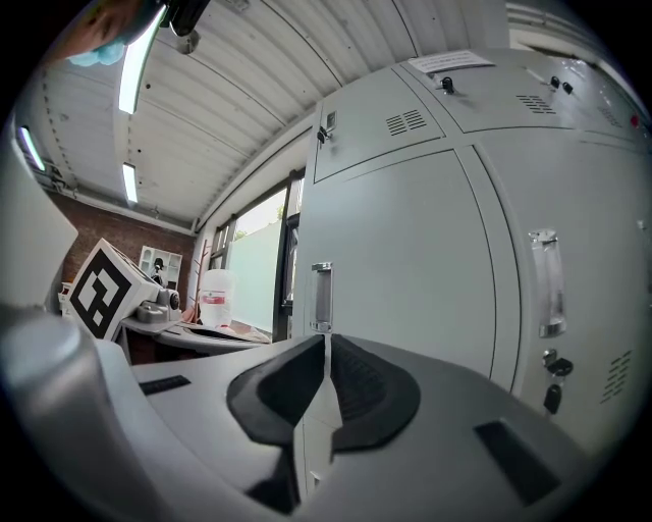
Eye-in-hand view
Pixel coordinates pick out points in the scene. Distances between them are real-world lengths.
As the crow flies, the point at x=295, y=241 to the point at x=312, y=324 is 1343 mm.
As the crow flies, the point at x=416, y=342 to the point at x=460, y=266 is 97 mm.
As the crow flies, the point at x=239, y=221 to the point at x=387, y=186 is 2979 mm.
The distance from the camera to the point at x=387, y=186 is 207 mm.
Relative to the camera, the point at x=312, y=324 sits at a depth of 233 mm.
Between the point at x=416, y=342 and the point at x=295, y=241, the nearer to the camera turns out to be the point at x=416, y=342.
